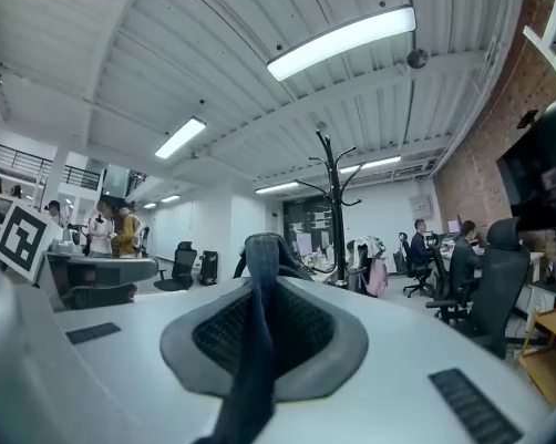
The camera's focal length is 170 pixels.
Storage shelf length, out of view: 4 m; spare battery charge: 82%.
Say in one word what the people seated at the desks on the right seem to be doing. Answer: Working
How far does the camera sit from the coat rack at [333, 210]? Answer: 2.7 feet.
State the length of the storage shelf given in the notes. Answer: 4 m
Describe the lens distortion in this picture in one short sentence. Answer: The view is a wide fisheye that makes straight lines look curved.
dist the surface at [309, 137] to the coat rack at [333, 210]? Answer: I'd say 7.9 feet.
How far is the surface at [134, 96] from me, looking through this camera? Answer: Around 4.5 feet.
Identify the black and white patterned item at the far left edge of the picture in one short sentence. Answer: It is a square printed marker with a black and white pattern.
